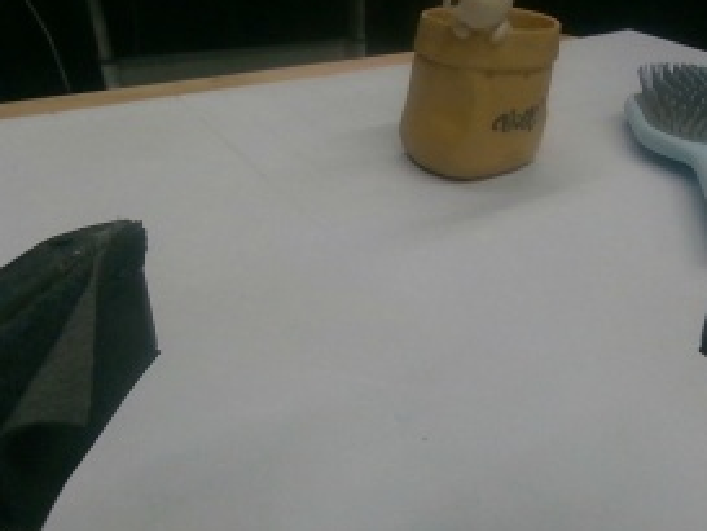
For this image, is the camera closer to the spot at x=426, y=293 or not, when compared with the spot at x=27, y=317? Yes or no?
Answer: no
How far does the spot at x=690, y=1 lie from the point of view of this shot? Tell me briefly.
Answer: About 117.2 cm from the camera.
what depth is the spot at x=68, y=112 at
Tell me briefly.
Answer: Somewhere near 38.7 cm.
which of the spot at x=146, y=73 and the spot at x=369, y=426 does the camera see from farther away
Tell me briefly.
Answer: I'd go with the spot at x=146, y=73.
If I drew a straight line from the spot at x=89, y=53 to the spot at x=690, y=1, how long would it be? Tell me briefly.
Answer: 145.6 cm or so.
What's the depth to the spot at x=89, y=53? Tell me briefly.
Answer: The depth is 152.3 cm.
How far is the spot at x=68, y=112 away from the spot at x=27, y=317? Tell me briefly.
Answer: Looks like 37.1 cm.
